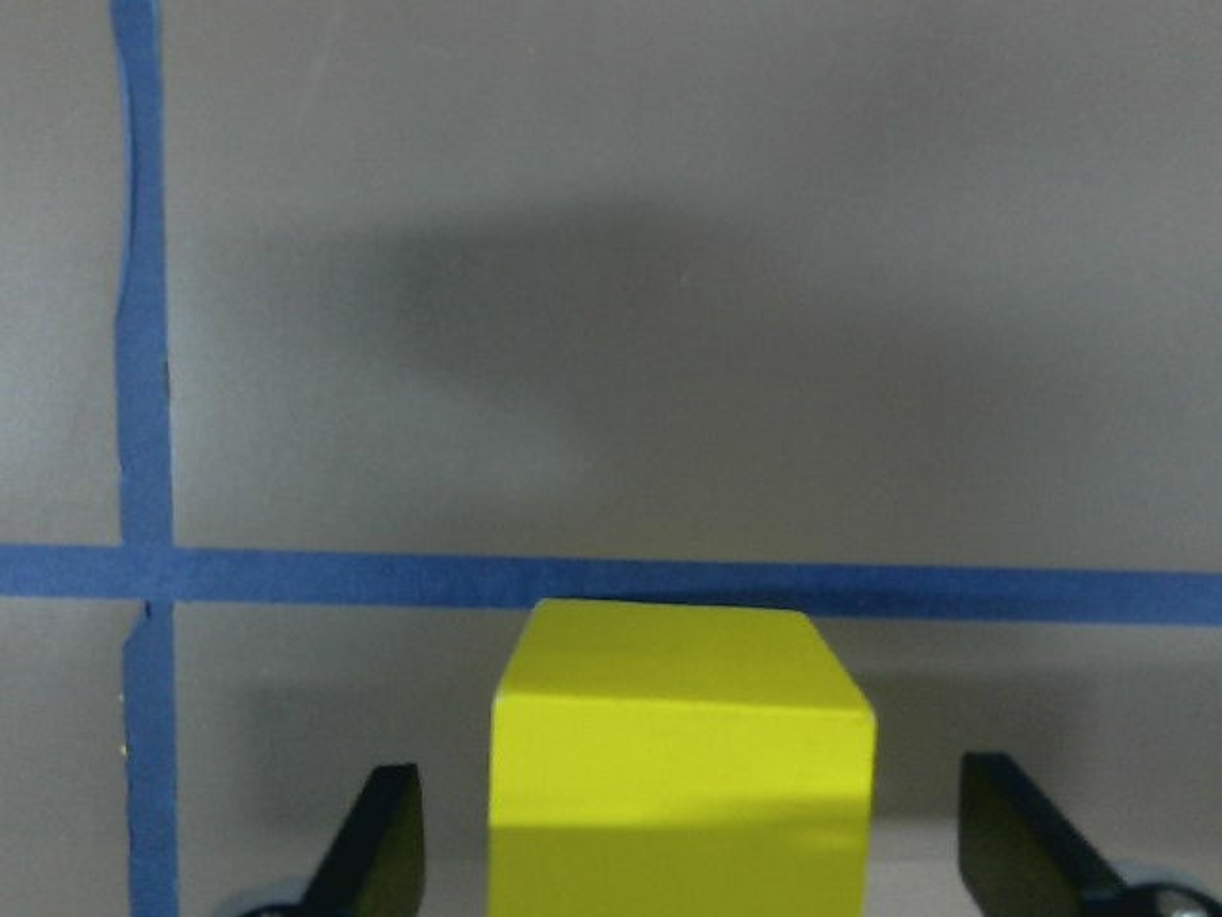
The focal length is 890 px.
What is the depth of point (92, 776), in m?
0.173
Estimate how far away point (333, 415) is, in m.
0.165
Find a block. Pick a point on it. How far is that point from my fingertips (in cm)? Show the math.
Where the fingertips would meet: at (684, 779), depth ~ 16.0 cm
Block: at (684, 749), depth ~ 11.2 cm
Ahead = object depth - fingertip depth = 11.2 - 16.0 = -4.8 cm
Right of the fingertips ~ -0.4 cm
Down from the fingertips ~ -2.1 cm
Total distance = sqrt(ahead**2 + right**2 + down**2) = sqrt((-4.8)**2 + (-0.4)**2 + (-2.1)**2) = 5.3 cm
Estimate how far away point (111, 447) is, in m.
0.167
